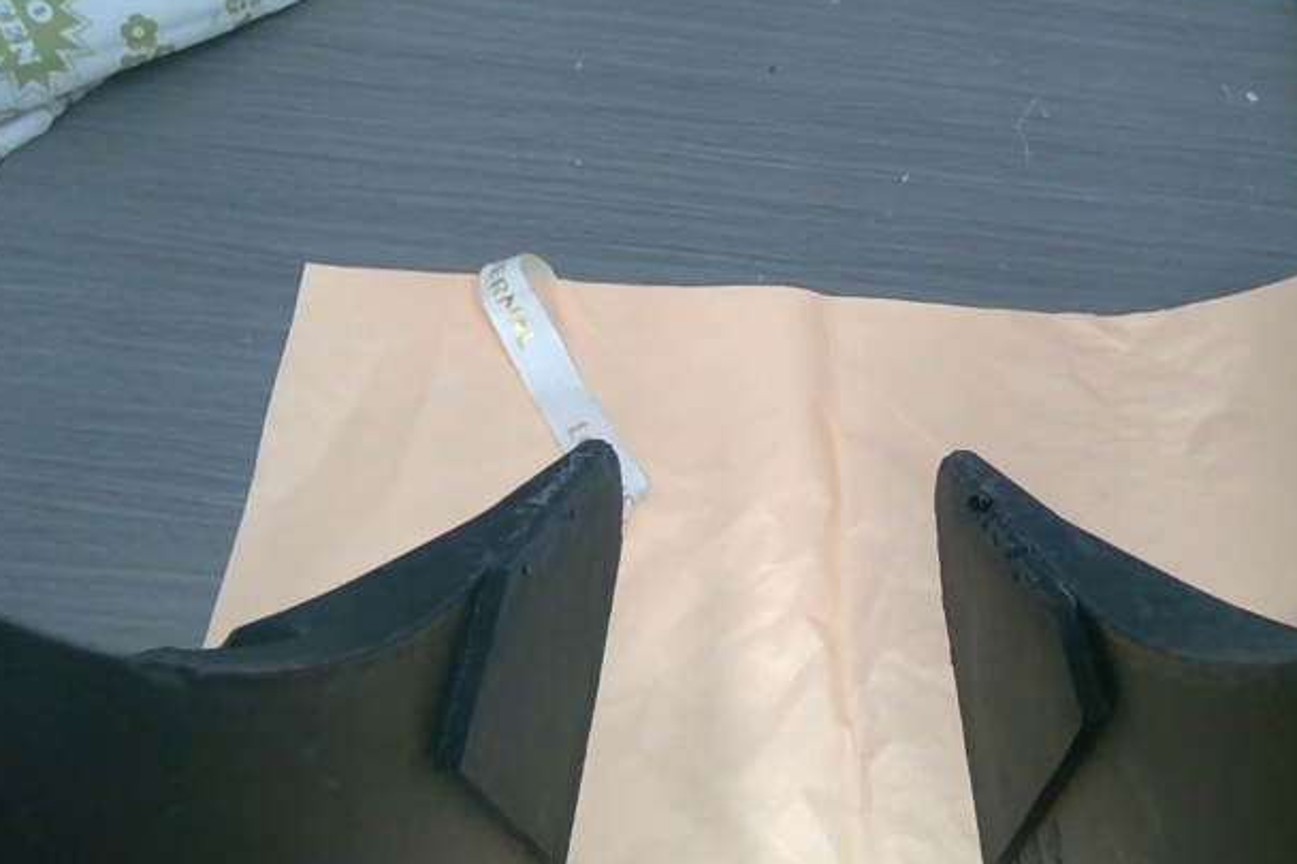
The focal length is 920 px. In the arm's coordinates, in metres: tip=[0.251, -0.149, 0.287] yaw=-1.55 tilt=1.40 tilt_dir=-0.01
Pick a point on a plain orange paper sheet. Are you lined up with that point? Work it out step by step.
Plain orange paper sheet: at (1193, 421)
Going straight down, the gripper lands at: (667, 730)
Offset right in the picture ≈ 0.254 m
Offset up in the picture ≈ 0.150 m
Picture right, in the arm's axes = (cos(yaw), sin(yaw)) = (cos(-1.55), sin(-1.55)) = (0.021, -1.000)
Picture up, in the arm's axes = (-sin(yaw), cos(yaw)) = (1.000, 0.021)
Move = offset right × picture right + offset up × picture up = 0.254 × (0.021, -1.000) + 0.150 × (1.000, 0.021) = (0.155, -0.251) m
Goal = tip + move = (0.251, -0.149) + (0.155, -0.251) = (0.406, -0.400) m
Distance to move = √(0.155² + (-0.251)²) = 0.295 m
Lined up (within 0.02 m)? 0.295 ≥ 0.02, so no
